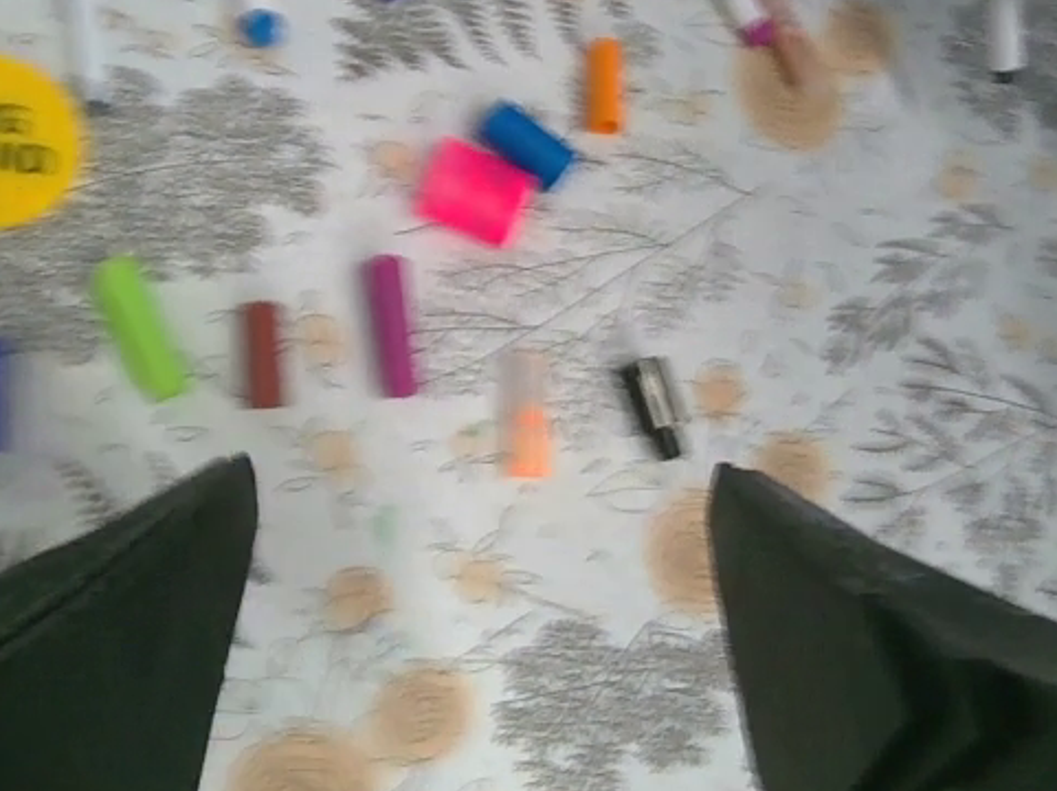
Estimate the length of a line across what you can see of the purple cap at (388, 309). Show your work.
True size ≈ 4.2 cm
Endpoints: (383, 255), (396, 397)
Size in pixels = sqrt((396 - 383)^2 + (397 - 255)^2) = 143 px
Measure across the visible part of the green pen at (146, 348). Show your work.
True size ≈ 4.2 cm
Endpoints: (107, 259), (169, 398)
Size in pixels = sqrt((169 - 107)^2 + (398 - 259)^2) = 152 px
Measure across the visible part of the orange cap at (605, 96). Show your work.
True size ≈ 3.3 cm
Endpoints: (605, 38), (605, 132)
Size in pixels = 132 - 38 = 94 px
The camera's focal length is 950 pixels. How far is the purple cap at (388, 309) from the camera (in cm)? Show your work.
Distance from the camera = focal length * true size / size in pixels = 950 * 4.2 / 143 = 27.9 cm
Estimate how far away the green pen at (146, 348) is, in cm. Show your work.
Distance from the camera = focal length * true size / size in pixels = 950 * 4.2 / 152 = 26.2 cm
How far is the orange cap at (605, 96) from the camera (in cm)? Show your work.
Distance from the camera = focal length * true size / size in pixels = 950 * 3.3 / 94 = 33.4 cm
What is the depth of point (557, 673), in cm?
29.3
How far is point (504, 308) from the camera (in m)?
0.304
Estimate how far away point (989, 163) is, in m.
0.373
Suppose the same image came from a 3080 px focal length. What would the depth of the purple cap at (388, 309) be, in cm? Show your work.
Distance from the camera = focal length * true size / size in pixels = 3080 * 4.2 / 143 = 90.5 cm
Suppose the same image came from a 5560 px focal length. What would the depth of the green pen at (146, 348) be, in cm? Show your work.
Distance from the camera = focal length * true size / size in pixels = 5560 * 4.2 / 152 = 153.6 cm
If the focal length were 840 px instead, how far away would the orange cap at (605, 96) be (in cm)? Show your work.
Distance from the camera = focal length * true size / size in pixels = 840 * 3.3 / 94 = 29.5 cm
